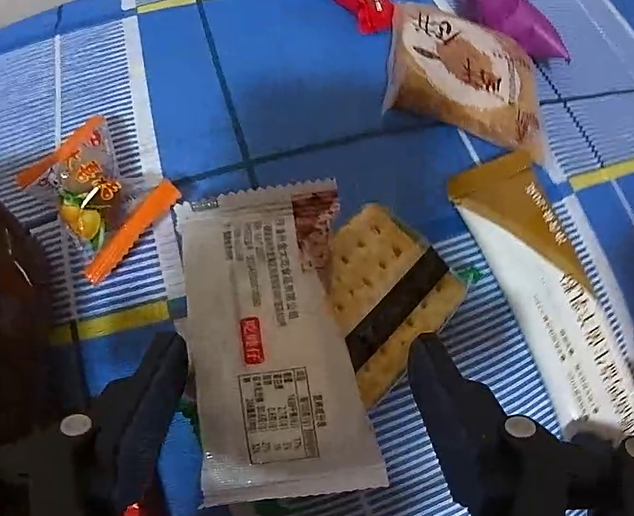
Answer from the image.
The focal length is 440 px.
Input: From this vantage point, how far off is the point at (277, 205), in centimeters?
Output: 12.7 centimeters
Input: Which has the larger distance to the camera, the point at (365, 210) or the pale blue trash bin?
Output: The camera can't see the pale blue trash bin from here.
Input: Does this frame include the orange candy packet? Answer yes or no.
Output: yes
